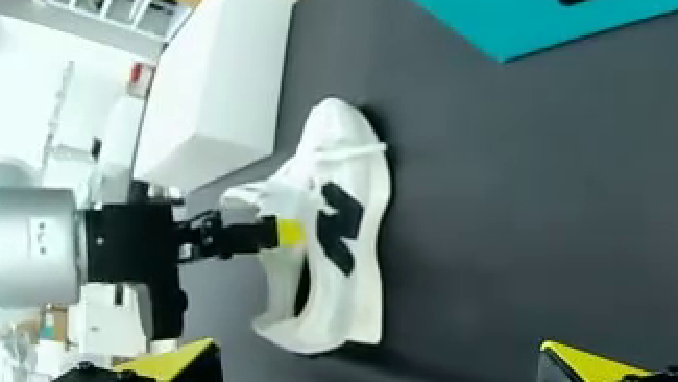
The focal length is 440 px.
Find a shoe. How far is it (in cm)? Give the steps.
Pixel: (330, 186)
Opposite edges: (299, 145), (331, 347)
Span in pixels = √((331 - 299)² + (347 - 145)²) = 205 px
Actual span ≈ 21.4 cm
Distance from the camera = focal length · actual span / span in pixels = 440 · 21.4 / 205 = 45.9 cm
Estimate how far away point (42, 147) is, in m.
3.502
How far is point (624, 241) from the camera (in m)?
0.290
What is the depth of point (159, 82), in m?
0.840
